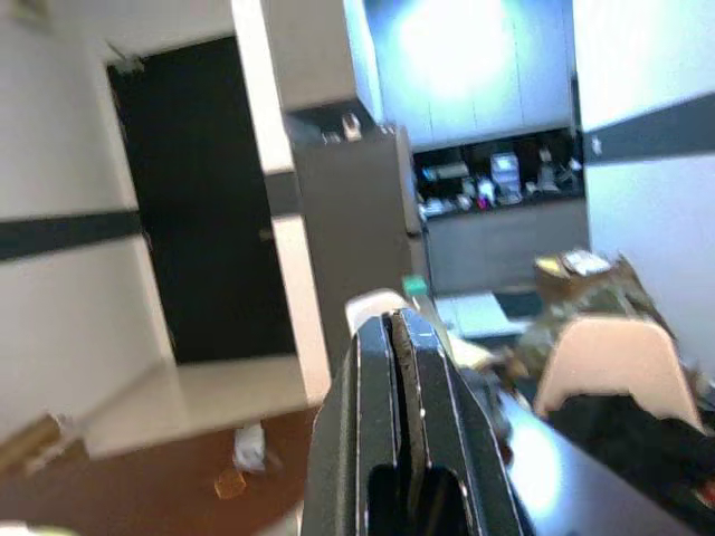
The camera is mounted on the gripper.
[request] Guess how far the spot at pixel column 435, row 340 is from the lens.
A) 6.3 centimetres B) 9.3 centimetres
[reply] B
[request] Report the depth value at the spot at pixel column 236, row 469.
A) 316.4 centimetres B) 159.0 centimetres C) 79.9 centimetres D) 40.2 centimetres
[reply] C
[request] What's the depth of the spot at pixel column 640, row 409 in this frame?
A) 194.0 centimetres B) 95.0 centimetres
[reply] B
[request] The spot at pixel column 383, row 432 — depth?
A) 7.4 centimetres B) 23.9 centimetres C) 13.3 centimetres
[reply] A
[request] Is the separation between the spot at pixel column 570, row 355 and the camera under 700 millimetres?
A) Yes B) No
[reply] B
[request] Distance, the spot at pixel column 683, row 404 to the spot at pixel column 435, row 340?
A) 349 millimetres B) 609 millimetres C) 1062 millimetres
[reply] C
